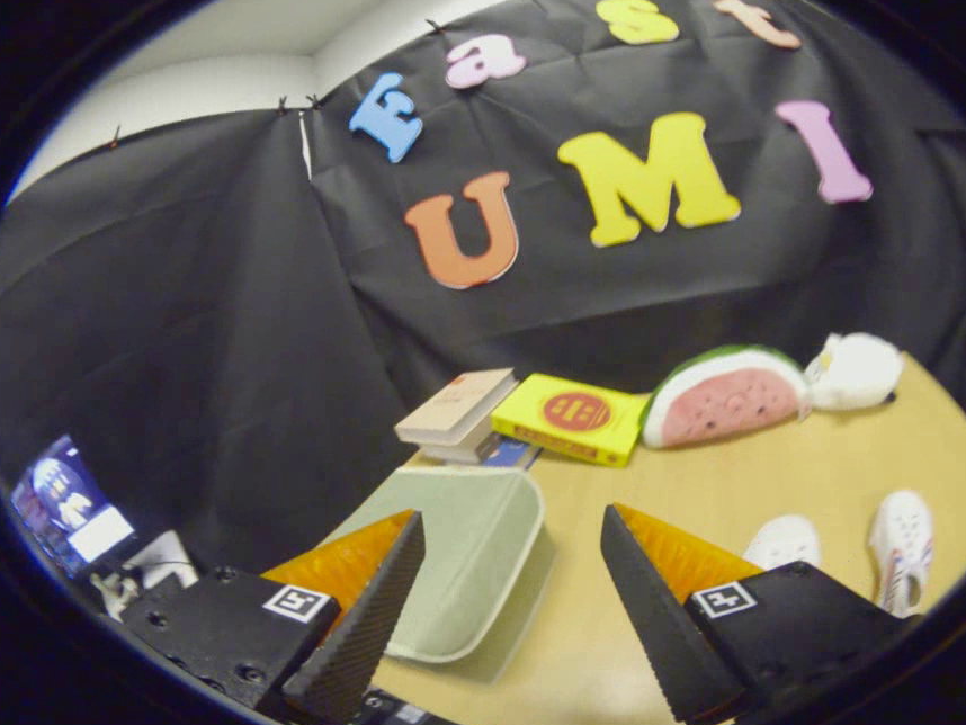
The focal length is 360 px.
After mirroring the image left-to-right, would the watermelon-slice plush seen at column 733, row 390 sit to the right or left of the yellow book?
left
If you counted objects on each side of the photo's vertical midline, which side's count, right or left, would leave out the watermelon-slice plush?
left
